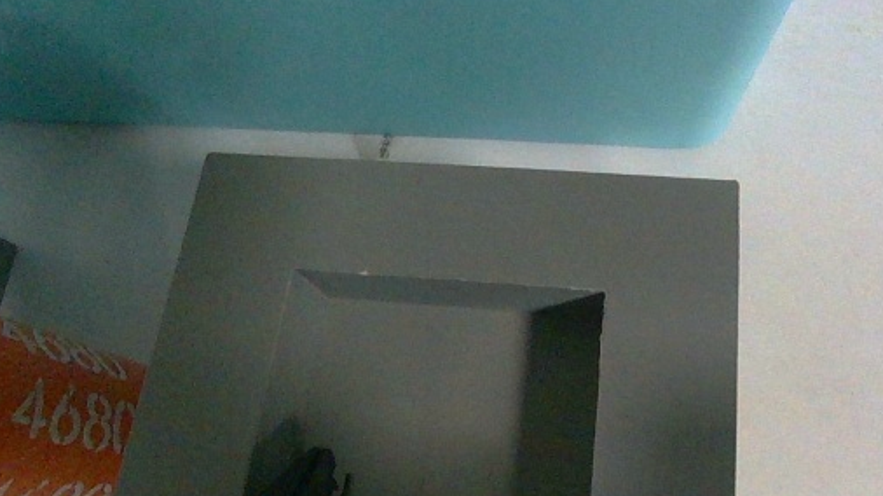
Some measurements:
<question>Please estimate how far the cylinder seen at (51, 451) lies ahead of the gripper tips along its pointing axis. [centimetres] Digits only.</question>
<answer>2.2</answer>
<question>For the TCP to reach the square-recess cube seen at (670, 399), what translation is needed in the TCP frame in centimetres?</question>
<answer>right 1.2, up 0.8, forward 0.3</answer>
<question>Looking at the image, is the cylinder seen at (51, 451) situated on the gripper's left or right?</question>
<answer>left</answer>
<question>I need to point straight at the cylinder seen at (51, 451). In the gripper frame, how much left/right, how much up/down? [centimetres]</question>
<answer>left 9.9, down 2.0</answer>
